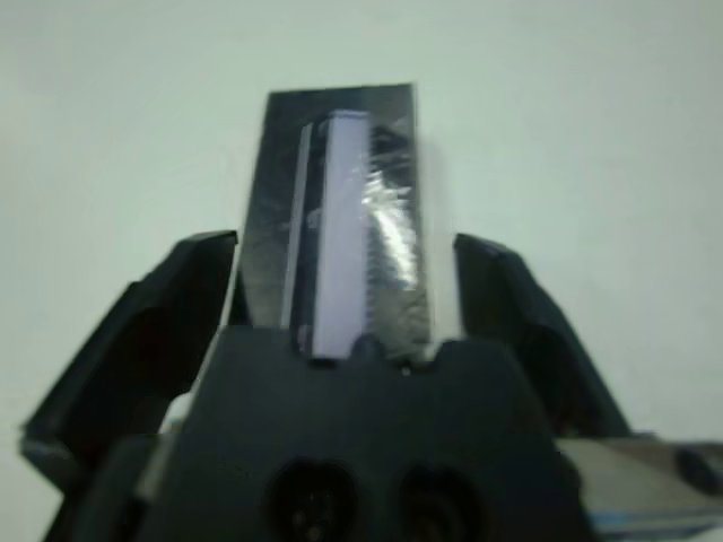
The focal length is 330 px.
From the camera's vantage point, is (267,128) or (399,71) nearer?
(267,128)

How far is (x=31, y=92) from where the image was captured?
167 mm

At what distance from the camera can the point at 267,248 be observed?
9.0cm

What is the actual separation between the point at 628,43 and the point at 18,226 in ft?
0.89

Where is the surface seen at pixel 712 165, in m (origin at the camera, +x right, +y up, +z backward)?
(0.135, 0.039, -0.115)

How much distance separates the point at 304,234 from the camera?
9.2 centimetres

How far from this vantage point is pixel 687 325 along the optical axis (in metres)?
0.10

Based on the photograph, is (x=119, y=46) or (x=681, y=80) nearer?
(x=681, y=80)

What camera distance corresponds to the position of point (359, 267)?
0.284 feet

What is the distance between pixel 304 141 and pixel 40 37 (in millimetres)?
208

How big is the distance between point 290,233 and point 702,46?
0.20 m

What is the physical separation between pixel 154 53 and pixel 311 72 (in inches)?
3.37

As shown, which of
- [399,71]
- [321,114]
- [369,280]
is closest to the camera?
[369,280]

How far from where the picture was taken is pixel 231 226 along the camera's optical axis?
0.12 meters

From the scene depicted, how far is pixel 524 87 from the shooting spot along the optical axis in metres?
0.14

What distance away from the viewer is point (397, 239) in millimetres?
89

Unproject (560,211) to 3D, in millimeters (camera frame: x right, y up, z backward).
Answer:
(75, 21, -114)

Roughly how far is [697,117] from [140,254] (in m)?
0.22

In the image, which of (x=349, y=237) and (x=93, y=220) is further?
(x=93, y=220)

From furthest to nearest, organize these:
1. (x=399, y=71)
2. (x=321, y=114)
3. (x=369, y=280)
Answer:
1. (x=399, y=71)
2. (x=321, y=114)
3. (x=369, y=280)

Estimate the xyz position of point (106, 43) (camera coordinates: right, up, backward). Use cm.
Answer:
(-12.7, 12.4, -17.6)

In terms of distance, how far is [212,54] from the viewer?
164 millimetres

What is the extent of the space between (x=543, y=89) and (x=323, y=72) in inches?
3.70
